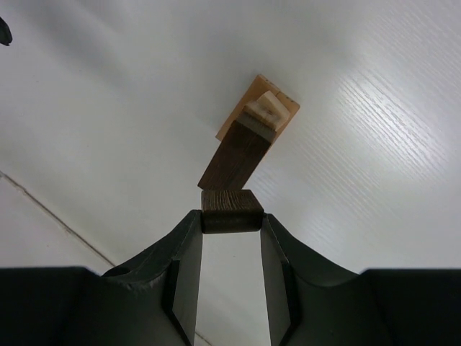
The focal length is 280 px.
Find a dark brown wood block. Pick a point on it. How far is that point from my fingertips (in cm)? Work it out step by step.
Where the fingertips would meet: pixel (230, 217), depth ≈ 14.9 cm
Dark brown wood block: pixel (229, 212), depth ≈ 13.5 cm
Forward = object depth − fingertip depth = 13.5 − 14.9 = -1.4 cm
Right of the fingertips ≈ 0.0 cm
Down from the fingertips ≈ -0.5 cm
Total distance = √(forward² + right² + down²) = √((-1.4)² + 0.0² + (-0.5)²) = 1.5 cm
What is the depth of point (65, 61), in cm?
31.3
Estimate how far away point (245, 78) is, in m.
0.269
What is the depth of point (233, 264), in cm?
36.4
